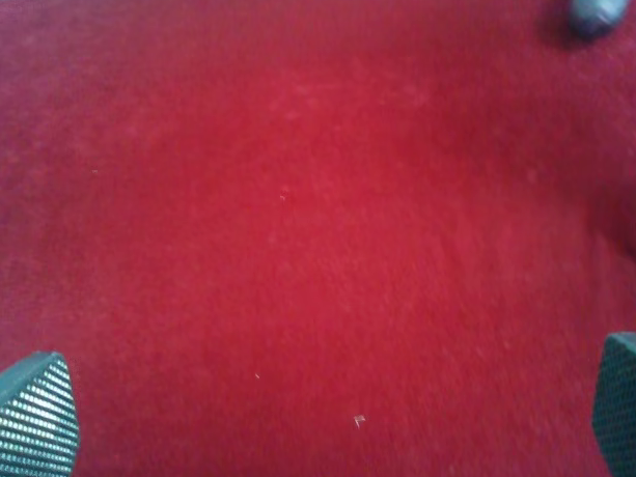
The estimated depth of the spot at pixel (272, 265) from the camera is 0.421 m.
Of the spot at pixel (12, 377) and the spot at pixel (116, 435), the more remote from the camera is the spot at pixel (116, 435).
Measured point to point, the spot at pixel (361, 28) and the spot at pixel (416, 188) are 0.180 m apart.
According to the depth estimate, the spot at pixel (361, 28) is 0.552 m from the camera.
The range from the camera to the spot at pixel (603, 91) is 0.498 m.
